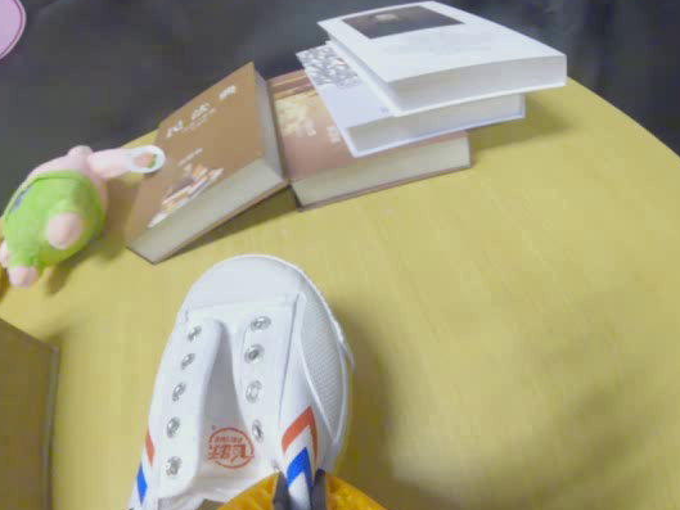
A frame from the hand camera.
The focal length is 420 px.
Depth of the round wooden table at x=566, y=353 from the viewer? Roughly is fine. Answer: Approx. 24 centimetres
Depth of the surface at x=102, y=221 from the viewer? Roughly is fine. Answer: Approx. 44 centimetres
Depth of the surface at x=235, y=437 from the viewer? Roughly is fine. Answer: Approx. 14 centimetres
